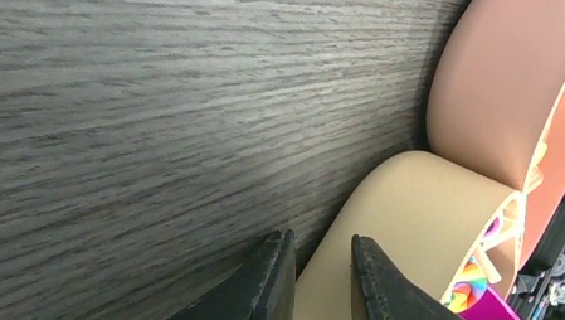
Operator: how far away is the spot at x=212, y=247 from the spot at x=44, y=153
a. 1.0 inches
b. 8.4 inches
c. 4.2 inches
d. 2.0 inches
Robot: d
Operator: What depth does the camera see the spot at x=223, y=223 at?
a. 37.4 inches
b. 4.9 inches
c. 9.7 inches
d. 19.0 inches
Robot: b
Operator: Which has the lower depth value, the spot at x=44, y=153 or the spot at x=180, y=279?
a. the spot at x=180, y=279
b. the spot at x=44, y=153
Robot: b
